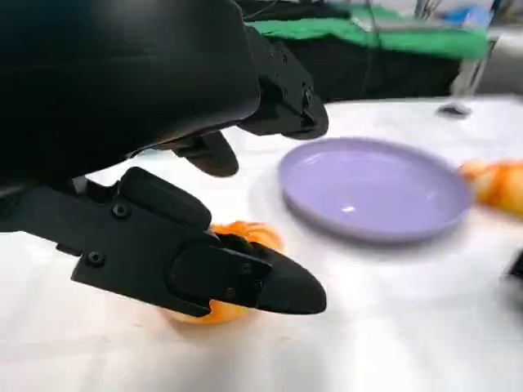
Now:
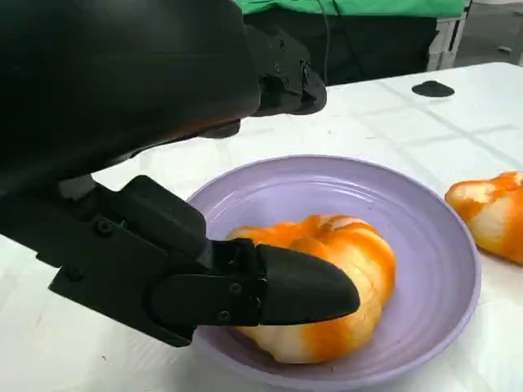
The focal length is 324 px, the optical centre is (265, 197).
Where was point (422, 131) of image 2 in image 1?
[440, 141]
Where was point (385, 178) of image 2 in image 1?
[412, 161]
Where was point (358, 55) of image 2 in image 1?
[391, 82]
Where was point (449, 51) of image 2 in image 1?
[470, 85]
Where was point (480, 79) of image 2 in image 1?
[490, 111]
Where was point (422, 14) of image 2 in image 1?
[448, 55]
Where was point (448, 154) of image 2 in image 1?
[457, 157]
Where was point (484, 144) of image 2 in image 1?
[485, 154]
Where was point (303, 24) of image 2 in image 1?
[349, 52]
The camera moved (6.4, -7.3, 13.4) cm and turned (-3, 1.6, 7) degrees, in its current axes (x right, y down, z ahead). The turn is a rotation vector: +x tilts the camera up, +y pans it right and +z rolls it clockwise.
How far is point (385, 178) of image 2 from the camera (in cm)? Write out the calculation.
In image 1: (412, 161)
Lens distortion: small
With the camera's turn undone = (412, 161) rotated by (3, -1.6, -7) degrees = (396, 127)
Shift in y = 127 - 178 = -51 px
Pixels from centre = 127 - 197 = -70 px
Depth = (focal length * move down - pixels from centre * move ahead) / shift = (324 * (-7.3) - (-70) * 13.4) / (-51) = (-2365.2 - (-938)) / (-51) = -1427.2 / (-51) = 28.0 cm
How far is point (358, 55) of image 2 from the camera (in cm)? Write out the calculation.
In image 1: (391, 82)
Lens distortion: small
With the camera's turn undone = (391, 82) rotated by (3, -1.6, -7) degrees = (367, 50)
Shift in x = 367 - 358 = 9 px, too small to triangulate
Depth ≈ 75.6 cm
